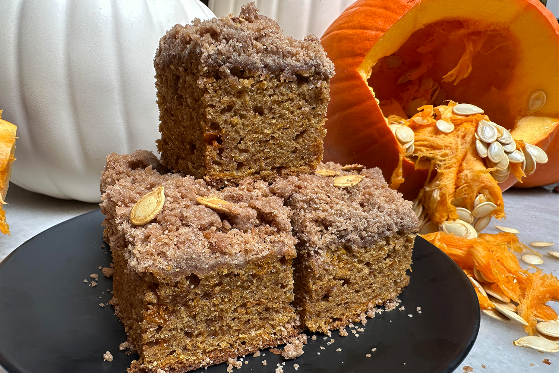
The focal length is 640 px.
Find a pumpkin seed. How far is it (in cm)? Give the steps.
Location: (218, 204)
Opposite edges: (196, 198), (238, 210)
Apparent size = √((238 - 196)² + (210 - 198)²) = 44 px
Actual size ≈ 1.6 cm
Depth = focal length × actual size / apparent size = 640 × 1.6 / 44 = 23.3 cm
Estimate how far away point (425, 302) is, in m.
0.27
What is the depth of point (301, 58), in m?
0.26
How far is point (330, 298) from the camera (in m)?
0.26
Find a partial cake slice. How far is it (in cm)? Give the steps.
Location: (347, 243)
Opposite edges: (347, 167), (347, 323)
Apparent size = 323 - 167 = 156 px
Actual size ≈ 6.3 cm
Depth = focal length × actual size / apparent size = 640 × 6.3 / 156 = 25.8 cm
